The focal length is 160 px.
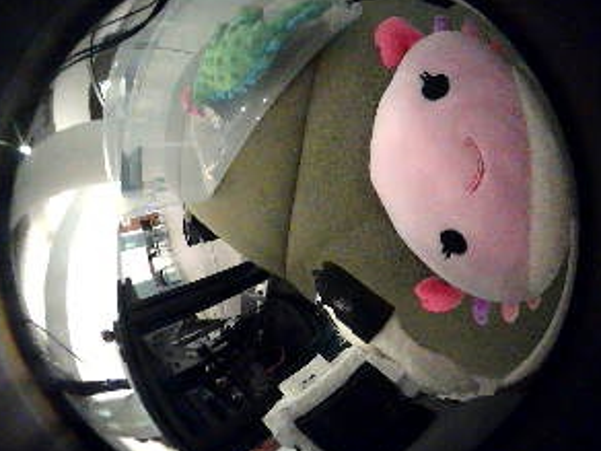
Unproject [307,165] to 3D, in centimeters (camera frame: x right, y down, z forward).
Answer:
(0.8, -6.6, 16.4)

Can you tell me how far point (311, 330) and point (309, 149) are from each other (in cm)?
40.1

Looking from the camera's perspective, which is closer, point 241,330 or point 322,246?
point 322,246

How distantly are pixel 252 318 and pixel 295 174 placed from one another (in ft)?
1.635

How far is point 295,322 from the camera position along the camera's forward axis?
38.9 cm

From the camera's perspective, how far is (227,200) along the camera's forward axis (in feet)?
0.908

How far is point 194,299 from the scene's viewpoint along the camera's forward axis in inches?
9.37

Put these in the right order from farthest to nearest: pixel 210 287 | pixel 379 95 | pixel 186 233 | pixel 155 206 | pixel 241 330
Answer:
pixel 186 233
pixel 241 330
pixel 210 287
pixel 155 206
pixel 379 95

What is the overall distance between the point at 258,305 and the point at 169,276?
5.064 m

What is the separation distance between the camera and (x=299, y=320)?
0.363 meters

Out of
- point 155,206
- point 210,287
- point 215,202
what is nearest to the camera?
point 155,206

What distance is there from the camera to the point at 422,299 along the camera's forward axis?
86mm

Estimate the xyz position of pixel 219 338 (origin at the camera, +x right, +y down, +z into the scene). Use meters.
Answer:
(-0.240, 0.340, 0.361)

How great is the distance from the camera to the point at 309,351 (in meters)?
0.214

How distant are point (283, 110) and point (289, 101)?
0.013 metres

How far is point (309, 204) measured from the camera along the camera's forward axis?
0.566 ft

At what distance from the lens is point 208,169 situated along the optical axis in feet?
0.697

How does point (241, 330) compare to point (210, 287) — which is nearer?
point (210, 287)

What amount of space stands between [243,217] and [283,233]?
0.086 m

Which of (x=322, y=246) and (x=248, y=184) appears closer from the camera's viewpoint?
(x=322, y=246)

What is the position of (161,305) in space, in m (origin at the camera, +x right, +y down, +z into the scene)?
(-0.244, 0.143, 0.191)

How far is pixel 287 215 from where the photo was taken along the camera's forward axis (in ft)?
0.667

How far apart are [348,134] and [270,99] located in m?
0.112
